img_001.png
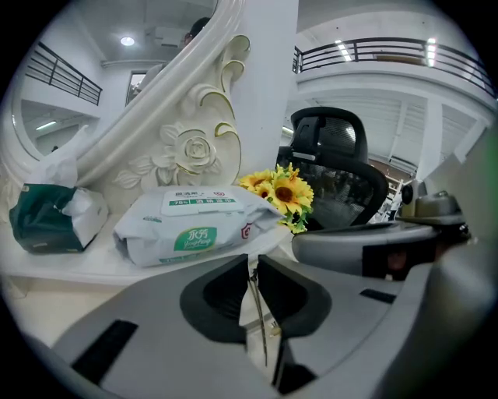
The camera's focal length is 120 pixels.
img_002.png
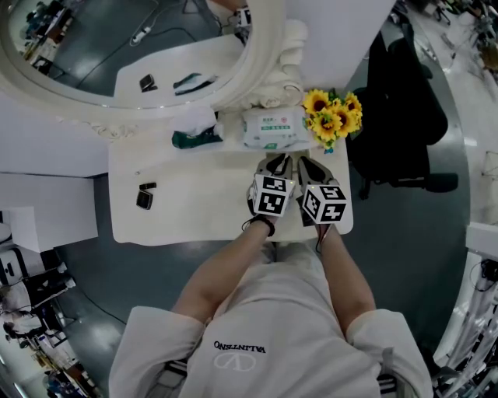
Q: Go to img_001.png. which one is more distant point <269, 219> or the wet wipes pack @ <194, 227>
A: point <269, 219>
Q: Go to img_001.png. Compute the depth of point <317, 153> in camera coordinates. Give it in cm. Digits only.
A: 31.8
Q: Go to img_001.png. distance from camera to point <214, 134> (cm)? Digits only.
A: 17.6
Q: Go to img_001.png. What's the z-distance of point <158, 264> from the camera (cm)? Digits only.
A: 8.4
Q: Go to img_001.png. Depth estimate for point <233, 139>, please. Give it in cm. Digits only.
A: 19.2
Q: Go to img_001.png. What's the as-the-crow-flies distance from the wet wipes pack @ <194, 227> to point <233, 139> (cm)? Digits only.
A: 16.1
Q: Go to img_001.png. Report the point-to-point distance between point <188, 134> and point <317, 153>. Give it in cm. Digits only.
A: 34.2
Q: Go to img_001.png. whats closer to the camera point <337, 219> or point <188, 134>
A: point <188, 134>
